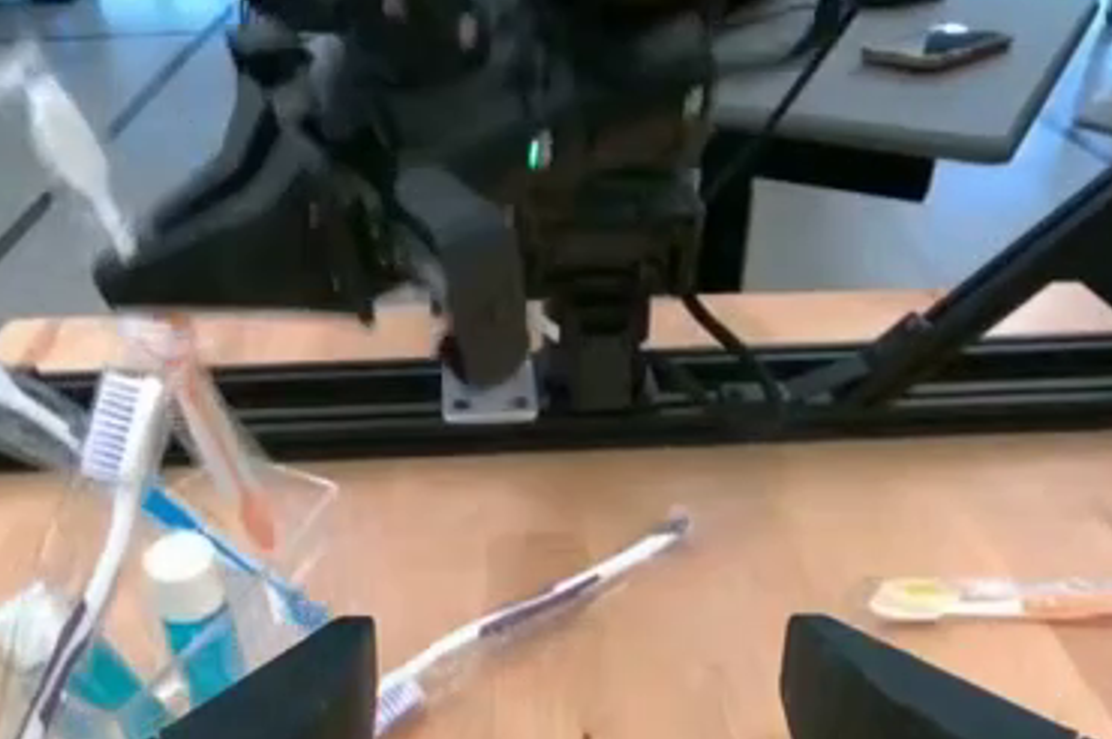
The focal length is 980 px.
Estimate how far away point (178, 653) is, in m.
0.321
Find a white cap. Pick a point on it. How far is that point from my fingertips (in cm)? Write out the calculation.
Where the fingertips would meet: pixel (575, 648), depth ≈ 11.0 cm
White cap: pixel (181, 560), depth ≈ 30.6 cm
Forward = object depth - fingertip depth = 30.6 - 11.0 = 19.6 cm
Right of the fingertips ≈ -10.6 cm
Down from the fingertips ≈ 0.7 cm
Distance = sqrt(forward^2 + right^2 + down^2) = sqrt(19.6^2 + (-10.6)^2 + 0.7^2) = 22.3 cm
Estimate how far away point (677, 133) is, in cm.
33.8
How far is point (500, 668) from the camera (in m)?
0.393
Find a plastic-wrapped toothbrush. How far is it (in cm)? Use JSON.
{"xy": [407, 683], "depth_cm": 37.9}
